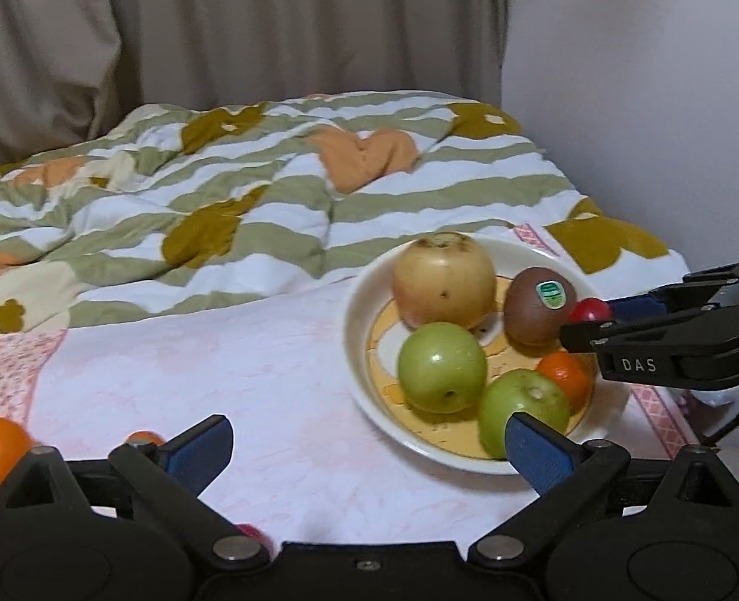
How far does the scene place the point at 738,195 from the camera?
545 millimetres

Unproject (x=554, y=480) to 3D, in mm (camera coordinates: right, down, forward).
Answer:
(49, 47, 104)

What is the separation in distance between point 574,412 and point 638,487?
185mm

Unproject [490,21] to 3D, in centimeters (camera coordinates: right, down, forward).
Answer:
(35.3, -82.3, 109.7)

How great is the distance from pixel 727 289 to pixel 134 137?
3.954 ft

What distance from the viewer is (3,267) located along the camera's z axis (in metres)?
0.657

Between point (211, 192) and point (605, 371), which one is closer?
point (605, 371)

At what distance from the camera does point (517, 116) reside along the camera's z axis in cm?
120.2

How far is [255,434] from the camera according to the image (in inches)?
10.53

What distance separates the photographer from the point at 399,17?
1175 millimetres

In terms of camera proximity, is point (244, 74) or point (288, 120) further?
point (244, 74)

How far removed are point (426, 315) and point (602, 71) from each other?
86.6 cm

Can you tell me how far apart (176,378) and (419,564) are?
0.918ft

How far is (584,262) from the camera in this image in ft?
1.722

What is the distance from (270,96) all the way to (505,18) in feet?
2.470

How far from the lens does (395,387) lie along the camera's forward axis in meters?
0.285

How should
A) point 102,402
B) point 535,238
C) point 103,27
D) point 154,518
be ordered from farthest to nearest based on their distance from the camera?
point 103,27, point 535,238, point 102,402, point 154,518

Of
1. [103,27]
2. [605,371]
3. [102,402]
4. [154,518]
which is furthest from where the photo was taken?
[103,27]

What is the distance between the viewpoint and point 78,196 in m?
0.772

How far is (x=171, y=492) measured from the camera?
7.6cm

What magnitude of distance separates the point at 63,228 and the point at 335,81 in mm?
906

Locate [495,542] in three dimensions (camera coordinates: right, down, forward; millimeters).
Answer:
(20, 38, 62)

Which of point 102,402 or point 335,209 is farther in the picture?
point 335,209
